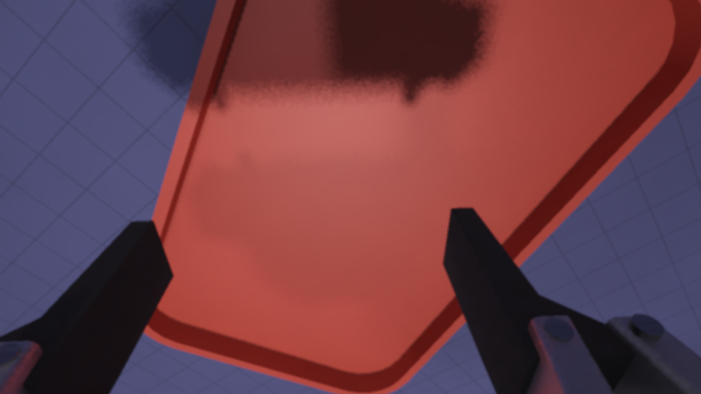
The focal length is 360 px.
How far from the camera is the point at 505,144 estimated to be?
0.622ft

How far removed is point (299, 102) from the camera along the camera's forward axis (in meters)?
0.174

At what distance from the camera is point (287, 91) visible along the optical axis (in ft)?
0.562

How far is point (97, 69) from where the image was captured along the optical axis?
0.545 feet

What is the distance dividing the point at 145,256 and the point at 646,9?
21.9 cm

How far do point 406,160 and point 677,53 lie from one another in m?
0.130

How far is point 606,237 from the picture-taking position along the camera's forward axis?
0.744 feet

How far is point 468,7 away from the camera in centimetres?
15.7

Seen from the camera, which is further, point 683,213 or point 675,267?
point 675,267

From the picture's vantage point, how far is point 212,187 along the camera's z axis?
19.5cm

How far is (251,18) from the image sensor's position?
0.511 feet

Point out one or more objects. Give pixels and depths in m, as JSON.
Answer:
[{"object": "tray", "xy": [392, 141], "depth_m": 0.186}]

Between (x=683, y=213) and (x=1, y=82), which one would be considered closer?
(x=1, y=82)

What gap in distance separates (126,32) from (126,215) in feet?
0.332

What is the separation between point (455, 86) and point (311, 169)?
0.083 m

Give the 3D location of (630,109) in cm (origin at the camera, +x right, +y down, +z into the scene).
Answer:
(13.9, -4.4, 18.0)

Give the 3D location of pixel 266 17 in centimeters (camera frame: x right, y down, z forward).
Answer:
(-3.7, -7.8, 15.6)

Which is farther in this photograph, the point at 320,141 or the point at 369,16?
the point at 320,141
